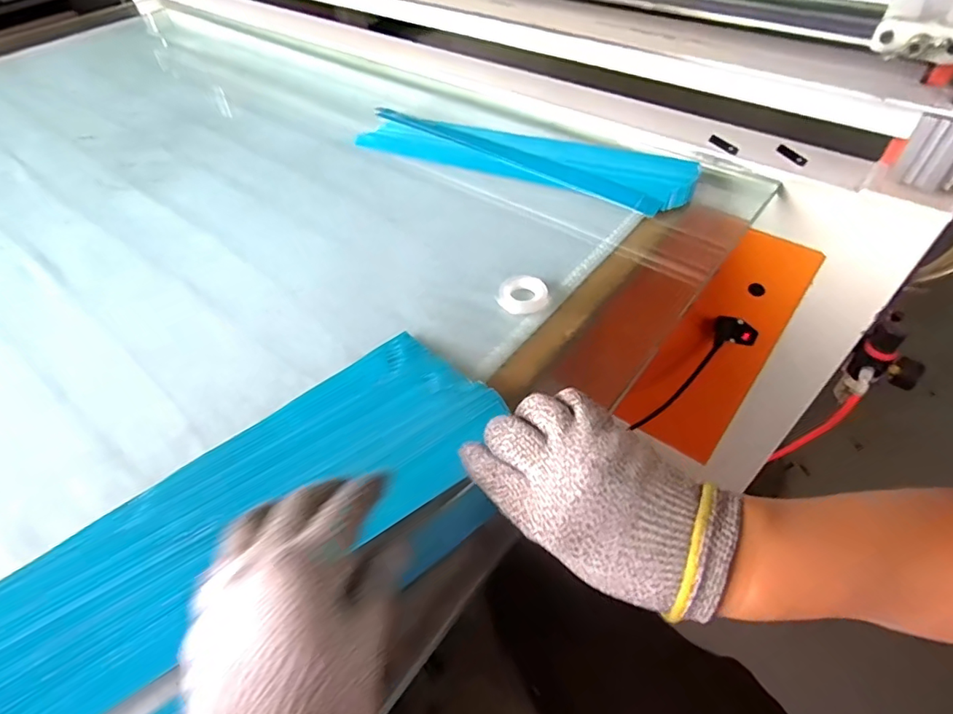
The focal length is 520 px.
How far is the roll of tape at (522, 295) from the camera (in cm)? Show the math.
Opposite edges: (496, 296), (549, 296)
True size ≈ 4.8 cm
Size in the image = 549 - 496 = 53 px
Depth = focal length · true size / size in the image = 520 · 4.8 / 53 = 47.1 cm
